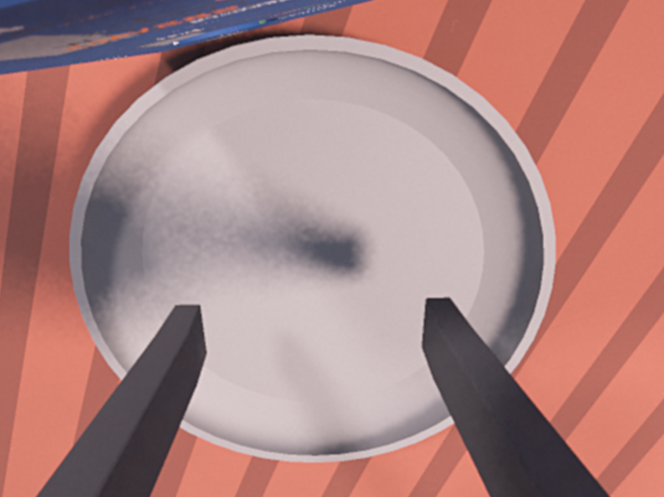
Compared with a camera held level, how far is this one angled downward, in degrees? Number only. 63
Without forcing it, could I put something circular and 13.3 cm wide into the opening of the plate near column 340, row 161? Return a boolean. true
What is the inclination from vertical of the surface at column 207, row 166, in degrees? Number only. 90
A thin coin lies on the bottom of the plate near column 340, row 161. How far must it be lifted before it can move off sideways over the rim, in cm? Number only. 1.7
